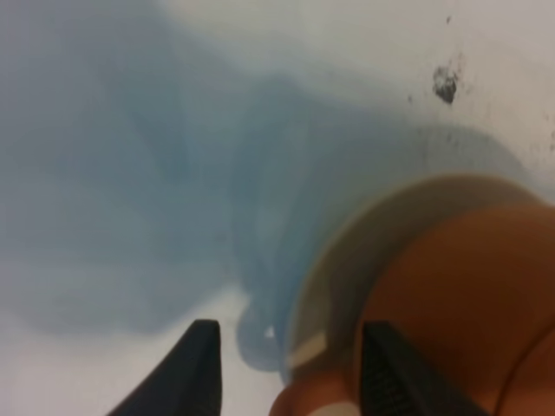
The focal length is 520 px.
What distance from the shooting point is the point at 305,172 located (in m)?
0.158

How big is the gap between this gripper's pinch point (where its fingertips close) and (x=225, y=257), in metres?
0.040

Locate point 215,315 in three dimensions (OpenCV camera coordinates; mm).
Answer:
(-20, 30, 155)

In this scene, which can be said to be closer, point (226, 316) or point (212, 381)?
point (212, 381)

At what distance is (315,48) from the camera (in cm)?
15.5

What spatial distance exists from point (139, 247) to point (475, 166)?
0.110m

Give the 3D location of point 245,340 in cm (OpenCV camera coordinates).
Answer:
(-1.1, 3.9, 15.8)

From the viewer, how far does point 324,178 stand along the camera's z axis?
0.160 m

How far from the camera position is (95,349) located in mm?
146

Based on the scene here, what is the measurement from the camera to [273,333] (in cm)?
16.1

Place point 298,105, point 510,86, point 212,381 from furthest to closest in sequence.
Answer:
point 510,86 > point 298,105 > point 212,381

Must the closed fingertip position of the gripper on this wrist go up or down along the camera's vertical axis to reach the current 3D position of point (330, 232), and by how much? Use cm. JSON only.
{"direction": "up", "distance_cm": 2.4}

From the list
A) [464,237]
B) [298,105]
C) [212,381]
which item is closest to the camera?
[212,381]

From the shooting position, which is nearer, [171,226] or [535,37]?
[171,226]

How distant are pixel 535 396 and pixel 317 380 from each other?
0.195ft

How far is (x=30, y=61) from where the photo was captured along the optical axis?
0.437ft

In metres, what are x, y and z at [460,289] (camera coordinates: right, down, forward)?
(0.041, 0.018, 0.121)

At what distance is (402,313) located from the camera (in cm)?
12.9

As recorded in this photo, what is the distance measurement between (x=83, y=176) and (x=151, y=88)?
29 millimetres

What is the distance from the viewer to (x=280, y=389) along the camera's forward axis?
0.164 m

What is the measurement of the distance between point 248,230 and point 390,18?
0.253 feet

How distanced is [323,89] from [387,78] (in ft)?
0.070

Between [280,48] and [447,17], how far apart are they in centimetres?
5.6

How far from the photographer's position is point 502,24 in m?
0.172

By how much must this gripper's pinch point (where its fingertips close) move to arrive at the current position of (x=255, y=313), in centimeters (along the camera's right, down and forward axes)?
(-1.1, 0.0, 3.4)

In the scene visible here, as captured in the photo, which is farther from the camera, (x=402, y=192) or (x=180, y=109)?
(x=402, y=192)

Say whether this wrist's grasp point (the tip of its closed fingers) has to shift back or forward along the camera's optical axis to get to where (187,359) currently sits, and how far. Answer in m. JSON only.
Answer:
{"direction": "back", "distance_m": 0.025}
